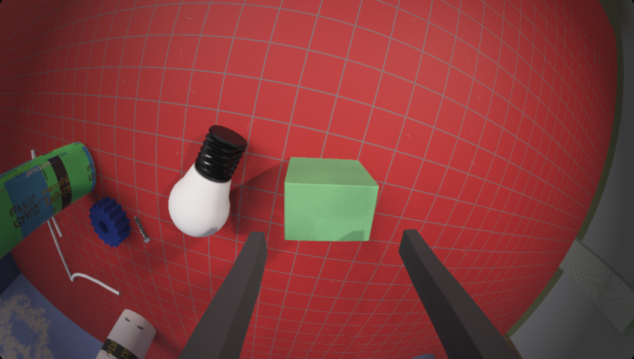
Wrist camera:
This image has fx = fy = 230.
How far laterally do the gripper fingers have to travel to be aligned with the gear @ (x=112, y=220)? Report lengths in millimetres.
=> 191 mm left
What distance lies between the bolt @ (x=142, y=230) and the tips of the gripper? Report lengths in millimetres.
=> 184 mm
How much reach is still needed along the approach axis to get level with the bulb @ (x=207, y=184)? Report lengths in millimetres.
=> 32 mm
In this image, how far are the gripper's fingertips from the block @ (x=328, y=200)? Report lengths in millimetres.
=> 23 mm
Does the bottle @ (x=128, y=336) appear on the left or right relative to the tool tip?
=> left
